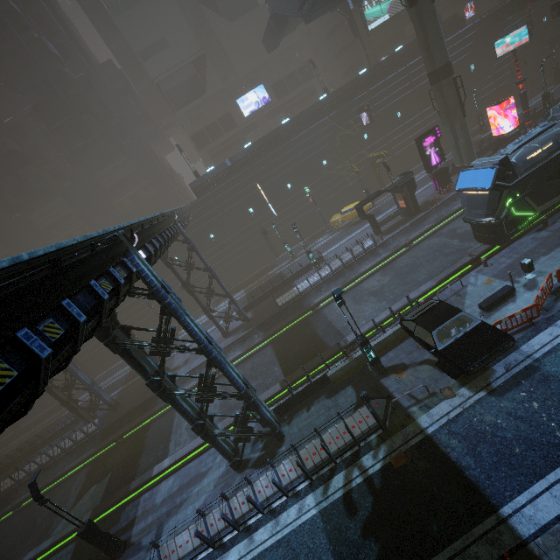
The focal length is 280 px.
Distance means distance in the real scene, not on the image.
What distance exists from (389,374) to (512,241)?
13.0 metres

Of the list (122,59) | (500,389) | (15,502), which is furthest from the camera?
(122,59)

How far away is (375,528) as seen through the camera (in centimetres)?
923

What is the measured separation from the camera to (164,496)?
14984 millimetres

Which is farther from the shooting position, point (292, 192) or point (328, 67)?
point (328, 67)

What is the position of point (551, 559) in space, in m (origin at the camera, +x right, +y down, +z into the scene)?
(6.72, 6.91, 6.92)

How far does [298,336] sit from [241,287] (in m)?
16.2

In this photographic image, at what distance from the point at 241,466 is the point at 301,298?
47.7ft

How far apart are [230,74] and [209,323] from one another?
1576 inches

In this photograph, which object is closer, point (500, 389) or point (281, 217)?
point (500, 389)

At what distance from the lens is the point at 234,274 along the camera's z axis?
3888cm

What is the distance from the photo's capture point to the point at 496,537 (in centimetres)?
770

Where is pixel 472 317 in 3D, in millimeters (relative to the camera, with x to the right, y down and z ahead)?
(7845, 1519, 11438)

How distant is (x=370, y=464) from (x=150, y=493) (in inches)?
501

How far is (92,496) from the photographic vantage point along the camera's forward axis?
19.9 metres

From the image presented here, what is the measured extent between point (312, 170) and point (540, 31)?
37.6 meters

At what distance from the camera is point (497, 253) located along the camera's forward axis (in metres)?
18.4

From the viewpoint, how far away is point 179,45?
42.5 meters

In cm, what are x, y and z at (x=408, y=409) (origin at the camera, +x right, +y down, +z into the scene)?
(545, 549, 1191)

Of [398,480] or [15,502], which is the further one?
[15,502]

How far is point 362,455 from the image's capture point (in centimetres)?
1134

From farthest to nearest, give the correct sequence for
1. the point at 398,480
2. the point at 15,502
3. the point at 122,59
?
1. the point at 122,59
2. the point at 15,502
3. the point at 398,480

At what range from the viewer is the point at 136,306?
3700 cm
